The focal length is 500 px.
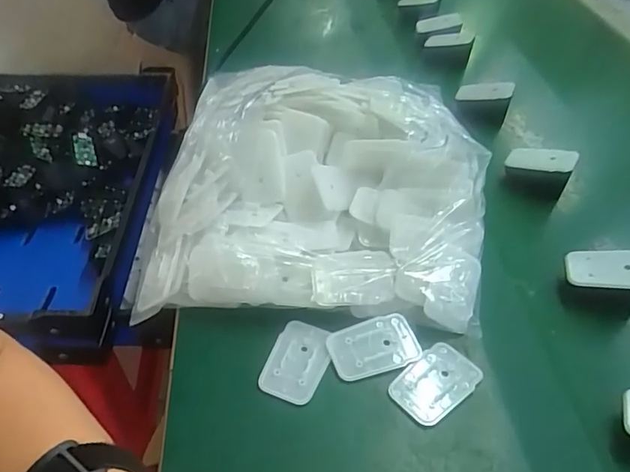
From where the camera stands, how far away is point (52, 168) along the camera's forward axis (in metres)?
0.760

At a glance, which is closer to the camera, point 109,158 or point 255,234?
point 255,234

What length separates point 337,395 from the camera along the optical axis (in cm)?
37.3

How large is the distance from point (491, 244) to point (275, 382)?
0.245m

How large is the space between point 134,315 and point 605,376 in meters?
0.375

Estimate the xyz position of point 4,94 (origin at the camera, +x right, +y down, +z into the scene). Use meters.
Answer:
(-0.537, -0.244, 0.858)

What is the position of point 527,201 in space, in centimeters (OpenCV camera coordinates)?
(22.4, -3.6, 54.4)

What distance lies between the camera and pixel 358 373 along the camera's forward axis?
15.10 inches

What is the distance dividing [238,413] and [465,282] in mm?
208

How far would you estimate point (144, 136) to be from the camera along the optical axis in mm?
850

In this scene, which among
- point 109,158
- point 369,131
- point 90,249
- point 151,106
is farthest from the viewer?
point 151,106

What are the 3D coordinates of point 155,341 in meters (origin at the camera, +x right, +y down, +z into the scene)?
(-0.214, 0.141, 0.664)

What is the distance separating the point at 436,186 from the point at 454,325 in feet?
0.406

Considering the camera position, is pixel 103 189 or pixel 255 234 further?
pixel 103 189

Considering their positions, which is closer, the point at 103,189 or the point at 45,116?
the point at 103,189

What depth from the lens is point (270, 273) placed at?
0.401 metres

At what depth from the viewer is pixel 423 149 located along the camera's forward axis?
0.462 metres

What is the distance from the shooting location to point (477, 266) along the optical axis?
43.0cm

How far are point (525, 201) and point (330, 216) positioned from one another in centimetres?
22.8

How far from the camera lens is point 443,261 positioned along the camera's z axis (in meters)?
0.419

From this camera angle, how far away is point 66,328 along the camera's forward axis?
51.8cm

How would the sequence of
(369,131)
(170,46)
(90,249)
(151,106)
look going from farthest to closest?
(170,46)
(151,106)
(90,249)
(369,131)
